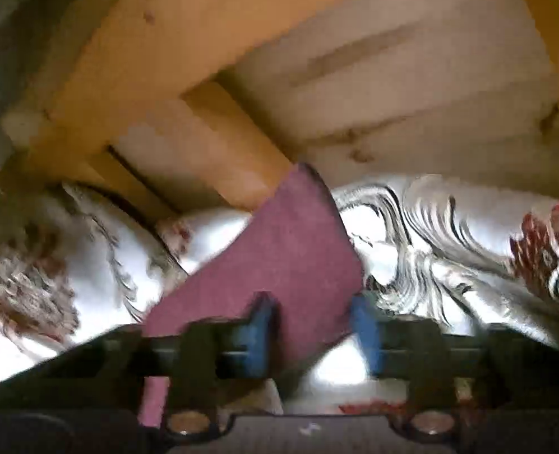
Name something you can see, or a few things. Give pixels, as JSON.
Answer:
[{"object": "maroon sleeve", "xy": [285, 262]}]

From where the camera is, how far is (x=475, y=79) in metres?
0.113

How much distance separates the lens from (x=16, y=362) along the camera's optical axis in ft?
1.053

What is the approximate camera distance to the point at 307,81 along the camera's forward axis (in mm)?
147

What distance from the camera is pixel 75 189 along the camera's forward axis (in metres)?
0.365

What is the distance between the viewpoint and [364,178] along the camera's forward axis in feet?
0.559

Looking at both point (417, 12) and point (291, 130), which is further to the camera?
point (291, 130)

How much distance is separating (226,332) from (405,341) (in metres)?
0.041

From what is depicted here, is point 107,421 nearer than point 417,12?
Yes

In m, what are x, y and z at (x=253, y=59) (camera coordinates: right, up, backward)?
(-0.011, 0.063, -0.149)

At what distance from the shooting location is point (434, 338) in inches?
3.36

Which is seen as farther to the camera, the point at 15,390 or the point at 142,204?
the point at 142,204

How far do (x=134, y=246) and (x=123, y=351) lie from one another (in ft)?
0.698

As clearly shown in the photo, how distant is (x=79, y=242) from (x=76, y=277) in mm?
33

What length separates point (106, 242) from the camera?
321 millimetres

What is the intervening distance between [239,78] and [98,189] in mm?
236

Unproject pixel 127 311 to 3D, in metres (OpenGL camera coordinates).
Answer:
(-0.109, -0.061, -0.281)

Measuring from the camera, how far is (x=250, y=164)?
0.175 m
